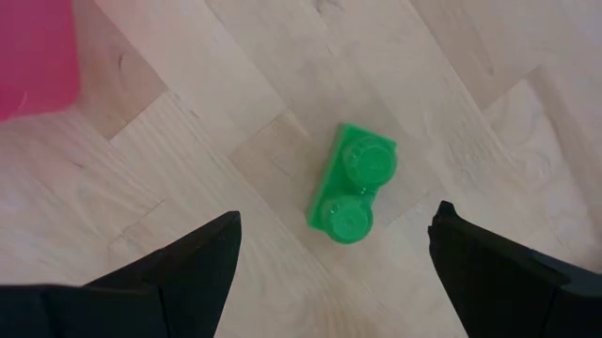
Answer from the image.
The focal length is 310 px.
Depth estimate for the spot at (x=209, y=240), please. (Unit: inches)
I'd estimate 3.1 in.

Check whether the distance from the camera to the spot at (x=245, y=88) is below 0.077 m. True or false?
False.

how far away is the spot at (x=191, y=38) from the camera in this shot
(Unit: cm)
Roughly 17.1 cm from the viewpoint.

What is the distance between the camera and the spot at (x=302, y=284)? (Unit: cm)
The depth is 20.2 cm.

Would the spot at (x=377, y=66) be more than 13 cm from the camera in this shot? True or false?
True.

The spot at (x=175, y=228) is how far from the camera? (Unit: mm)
Roughly 190 mm.

